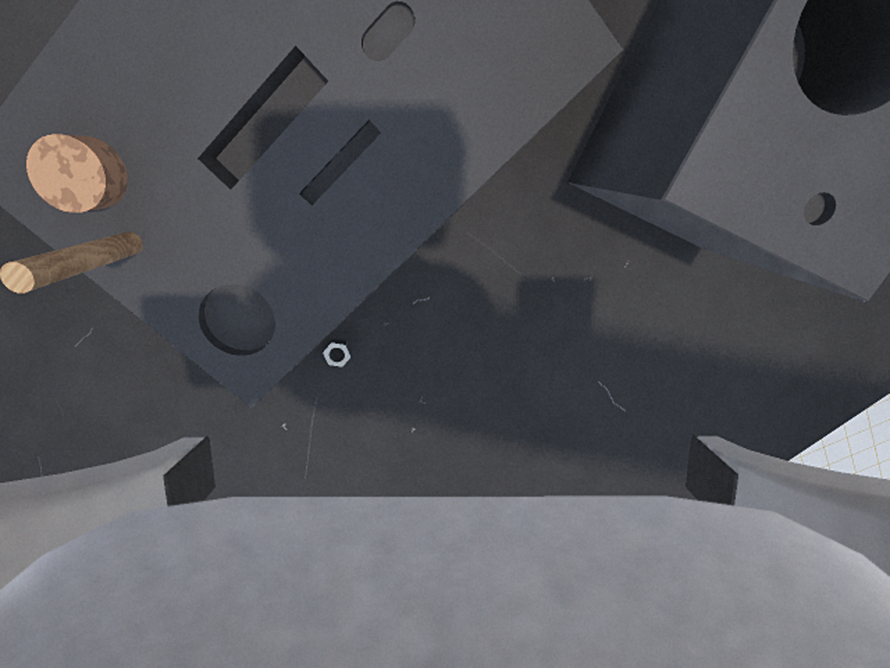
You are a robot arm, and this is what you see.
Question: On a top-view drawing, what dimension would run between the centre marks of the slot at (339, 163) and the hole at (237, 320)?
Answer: 6.2 centimeters.

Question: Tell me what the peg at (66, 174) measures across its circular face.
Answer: 2.1 centimeters.

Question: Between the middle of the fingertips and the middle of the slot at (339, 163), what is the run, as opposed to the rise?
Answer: 6.2 centimeters.

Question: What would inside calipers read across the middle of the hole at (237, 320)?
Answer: 2.5 centimeters.

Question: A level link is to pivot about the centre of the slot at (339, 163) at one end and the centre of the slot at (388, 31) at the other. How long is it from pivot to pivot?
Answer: 3.9 centimeters.

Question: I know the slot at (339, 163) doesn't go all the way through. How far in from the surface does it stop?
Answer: 0.5 centimeters.

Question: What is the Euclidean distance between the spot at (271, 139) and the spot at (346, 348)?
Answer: 8.0 centimeters.

